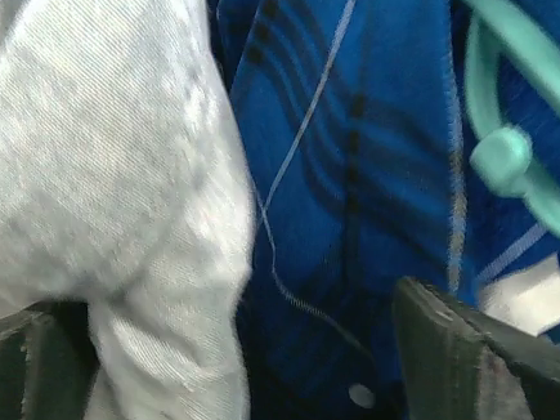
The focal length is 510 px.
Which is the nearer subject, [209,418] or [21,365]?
[21,365]

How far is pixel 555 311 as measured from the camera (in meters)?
0.109

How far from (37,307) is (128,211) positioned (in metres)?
0.032

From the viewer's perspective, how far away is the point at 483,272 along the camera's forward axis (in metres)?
0.125

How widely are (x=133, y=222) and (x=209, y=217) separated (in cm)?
1.6

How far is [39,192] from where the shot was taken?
9.7cm

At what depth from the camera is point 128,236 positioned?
0.104 meters

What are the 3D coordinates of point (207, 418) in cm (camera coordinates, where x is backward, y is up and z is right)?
(-11.2, -4.7, -1.6)

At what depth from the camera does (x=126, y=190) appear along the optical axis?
101 millimetres

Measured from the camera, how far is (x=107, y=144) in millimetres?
98

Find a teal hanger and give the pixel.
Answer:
(536, 157)

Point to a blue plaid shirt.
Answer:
(355,108)

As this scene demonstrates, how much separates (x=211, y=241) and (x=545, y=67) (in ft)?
0.234

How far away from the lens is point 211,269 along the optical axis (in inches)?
4.23

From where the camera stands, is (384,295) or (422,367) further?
(384,295)

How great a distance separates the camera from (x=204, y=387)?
0.363 feet

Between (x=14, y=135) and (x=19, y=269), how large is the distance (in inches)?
1.13

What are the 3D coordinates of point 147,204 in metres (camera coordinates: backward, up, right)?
(-0.103, 0.001, -0.027)

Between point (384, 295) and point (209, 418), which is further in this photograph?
point (384, 295)
